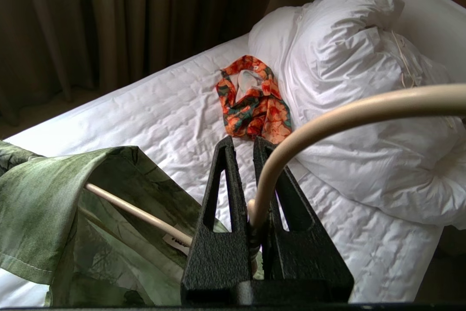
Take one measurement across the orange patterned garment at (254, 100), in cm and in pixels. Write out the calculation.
True size ≈ 22.2 cm
Opposite edges: (222, 108), (280, 95)
Size in pixels = √((280 - 222)² + (108 - 95)²) = 59 px
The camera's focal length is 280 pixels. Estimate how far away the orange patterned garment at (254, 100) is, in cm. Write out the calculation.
Distance from the camera = focal length · true size / size in pixels = 280 · 22.2 / 59 = 105.4 cm
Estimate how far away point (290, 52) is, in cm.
107.1
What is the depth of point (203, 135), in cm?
98.8
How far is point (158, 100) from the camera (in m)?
1.02
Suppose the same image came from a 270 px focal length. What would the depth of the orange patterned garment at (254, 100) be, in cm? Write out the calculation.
Distance from the camera = focal length · true size / size in pixels = 270 · 22.2 / 59 = 101.6 cm
